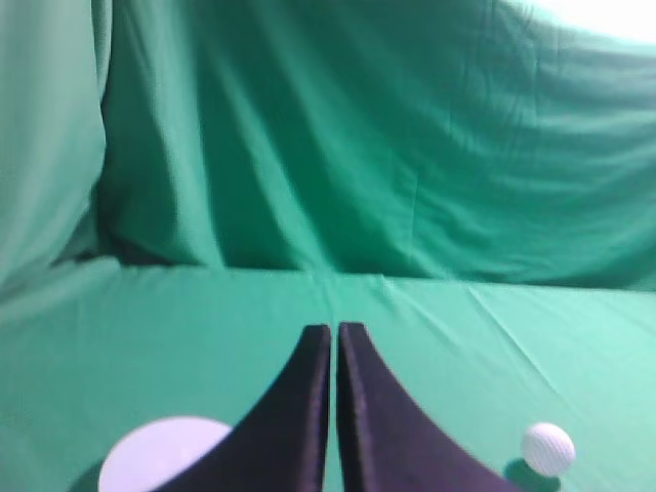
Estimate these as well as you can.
Looking at this frame, should the TCP go left to align with the white round plate seen at (160, 456)? Yes or no?

yes

How far past the fingertips, in the pointing direction, is the white round plate seen at (160, 456)?

0.188 m or so.

Vertical misalignment, gripper frame, to the white round plate seen at (160, 456): how much and which way?

That's 0.219 m down, gripper frame.

